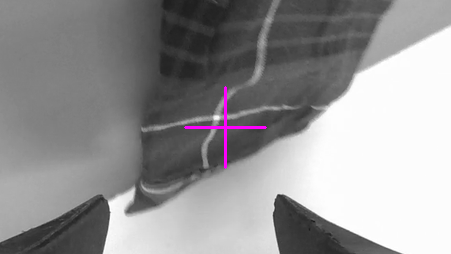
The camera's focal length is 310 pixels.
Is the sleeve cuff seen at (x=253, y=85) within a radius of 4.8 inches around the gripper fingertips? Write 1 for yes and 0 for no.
1

